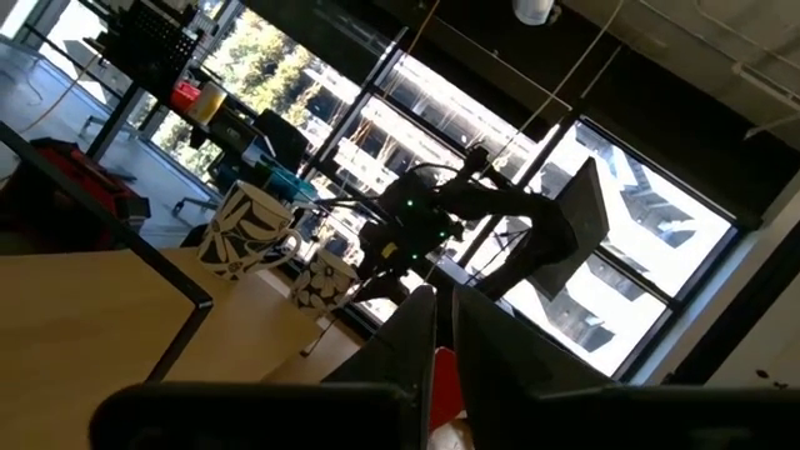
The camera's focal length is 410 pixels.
From the hand's current position, the flowered mug at (248, 229) is to the left.
For the fingertips to be even with the flowered mug at (248, 229), the arm must advance 354 mm.
